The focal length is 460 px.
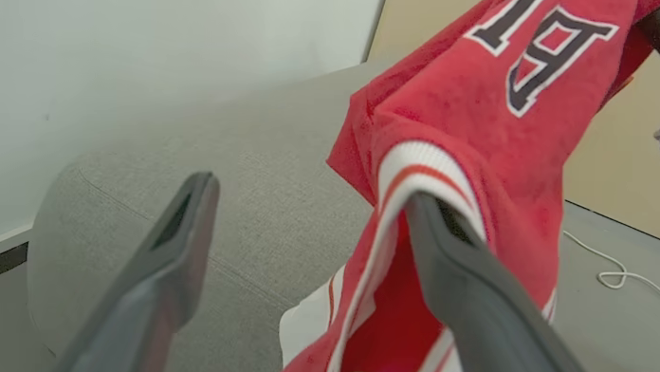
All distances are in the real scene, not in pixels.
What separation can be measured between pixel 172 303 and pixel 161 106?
88.0cm

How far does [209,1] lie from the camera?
85.9cm

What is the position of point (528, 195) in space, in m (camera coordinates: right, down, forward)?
(0.072, 0.003, 0.174)

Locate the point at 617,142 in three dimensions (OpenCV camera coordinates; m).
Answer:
(0.884, -0.134, 1.456)

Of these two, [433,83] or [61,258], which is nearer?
[433,83]

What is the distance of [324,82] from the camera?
848 mm

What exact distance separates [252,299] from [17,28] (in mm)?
491

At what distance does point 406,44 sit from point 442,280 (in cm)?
152.1

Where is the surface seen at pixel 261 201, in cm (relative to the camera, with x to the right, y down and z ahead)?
(-7.1, 1.6, 47.5)

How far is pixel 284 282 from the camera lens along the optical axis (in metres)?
0.415

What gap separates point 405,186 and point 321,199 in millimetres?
396

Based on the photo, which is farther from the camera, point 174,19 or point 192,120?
point 174,19

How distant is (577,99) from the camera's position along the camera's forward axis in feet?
0.604

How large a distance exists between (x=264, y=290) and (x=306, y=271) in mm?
42

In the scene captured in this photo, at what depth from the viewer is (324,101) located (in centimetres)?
74.4

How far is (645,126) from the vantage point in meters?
1.405

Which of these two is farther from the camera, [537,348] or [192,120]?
[192,120]

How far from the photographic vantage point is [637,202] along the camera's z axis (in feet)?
4.944

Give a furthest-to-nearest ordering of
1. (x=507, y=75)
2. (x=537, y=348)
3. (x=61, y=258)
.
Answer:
(x=61, y=258) → (x=507, y=75) → (x=537, y=348)

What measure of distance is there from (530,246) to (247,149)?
43.8cm

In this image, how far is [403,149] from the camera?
0.362 ft

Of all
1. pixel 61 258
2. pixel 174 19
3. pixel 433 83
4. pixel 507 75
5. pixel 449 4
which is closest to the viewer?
pixel 433 83

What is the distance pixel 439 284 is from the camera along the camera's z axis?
86 mm
